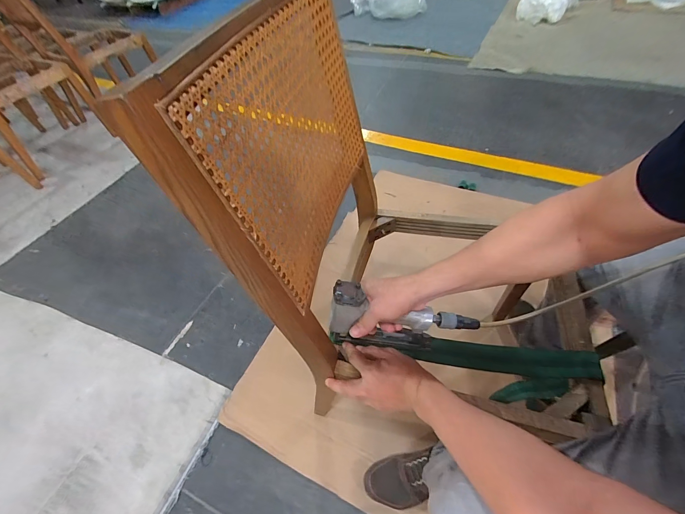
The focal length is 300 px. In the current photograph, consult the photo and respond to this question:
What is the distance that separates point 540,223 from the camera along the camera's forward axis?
14.91 inches

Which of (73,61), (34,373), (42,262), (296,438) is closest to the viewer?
(296,438)

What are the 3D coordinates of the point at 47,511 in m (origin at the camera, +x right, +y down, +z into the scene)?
(-0.760, 0.655, 0.785)

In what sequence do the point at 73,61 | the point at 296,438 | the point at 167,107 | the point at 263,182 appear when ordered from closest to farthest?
the point at 167,107 < the point at 263,182 < the point at 296,438 < the point at 73,61

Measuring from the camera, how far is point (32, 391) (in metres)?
0.981

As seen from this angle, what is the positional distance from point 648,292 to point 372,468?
692mm

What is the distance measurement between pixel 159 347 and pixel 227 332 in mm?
238

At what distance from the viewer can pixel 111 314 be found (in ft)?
3.710

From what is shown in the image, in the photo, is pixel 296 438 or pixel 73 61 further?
pixel 73 61

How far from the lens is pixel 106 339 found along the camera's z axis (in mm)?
1074

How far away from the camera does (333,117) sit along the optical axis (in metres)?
0.498

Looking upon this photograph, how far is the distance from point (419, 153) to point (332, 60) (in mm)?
1282

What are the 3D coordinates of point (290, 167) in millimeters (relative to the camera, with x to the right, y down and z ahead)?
(-66, -113, 384)

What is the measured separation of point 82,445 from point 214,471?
1.346 ft

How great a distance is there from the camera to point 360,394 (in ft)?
1.604

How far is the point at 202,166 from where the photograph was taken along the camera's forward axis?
0.802 feet

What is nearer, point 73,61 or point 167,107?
point 167,107

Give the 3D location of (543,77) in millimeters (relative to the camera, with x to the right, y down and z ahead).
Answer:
(1282, -1143, 1936)

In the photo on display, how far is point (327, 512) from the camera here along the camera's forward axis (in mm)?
749

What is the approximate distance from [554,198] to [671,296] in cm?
27.8

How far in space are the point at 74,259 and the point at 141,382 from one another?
0.770 meters

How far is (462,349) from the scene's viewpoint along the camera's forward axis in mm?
567

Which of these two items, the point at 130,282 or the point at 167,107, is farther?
the point at 130,282
